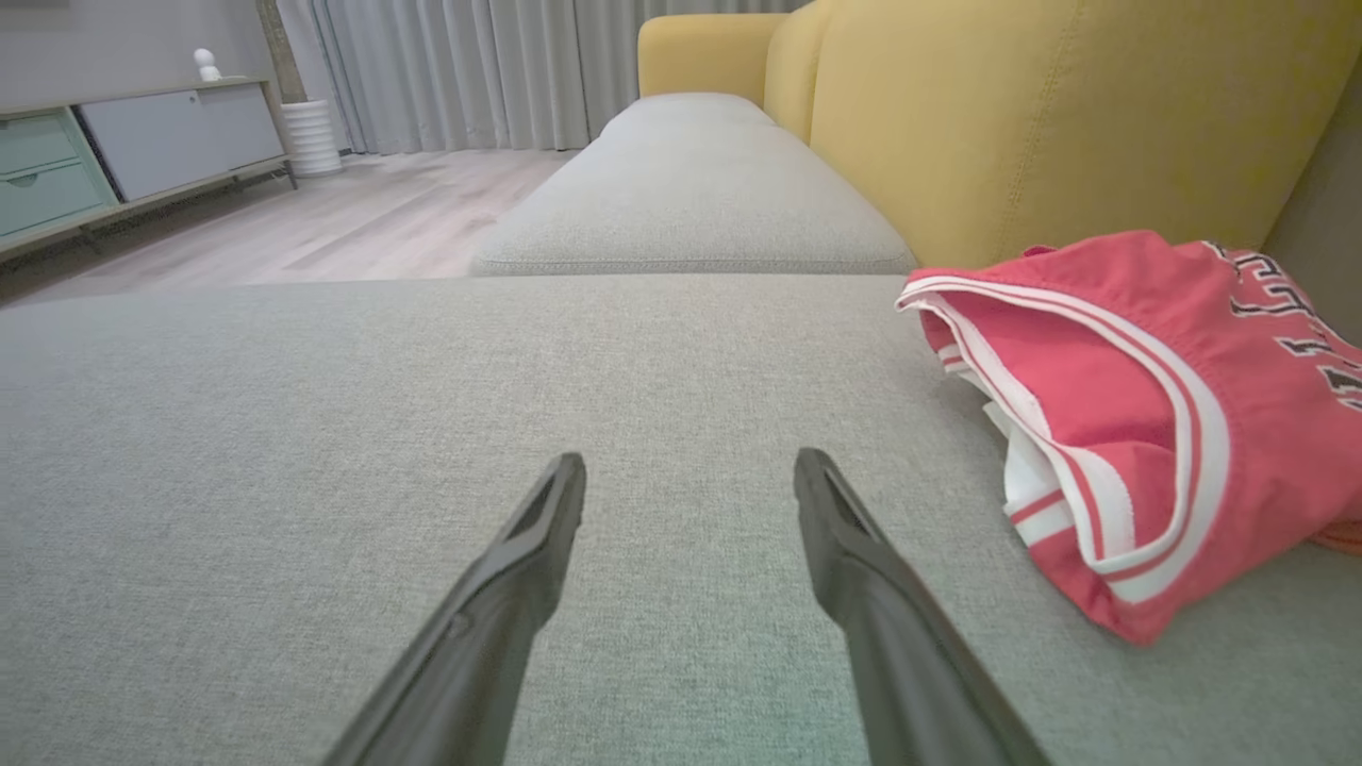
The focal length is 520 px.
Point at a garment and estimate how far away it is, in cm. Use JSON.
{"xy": [1156, 360], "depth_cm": 19.6}
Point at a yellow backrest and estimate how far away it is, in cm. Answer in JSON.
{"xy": [1033, 120], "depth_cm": 48.7}
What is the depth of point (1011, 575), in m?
0.19
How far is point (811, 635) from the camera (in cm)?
16.9
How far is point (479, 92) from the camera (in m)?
3.29
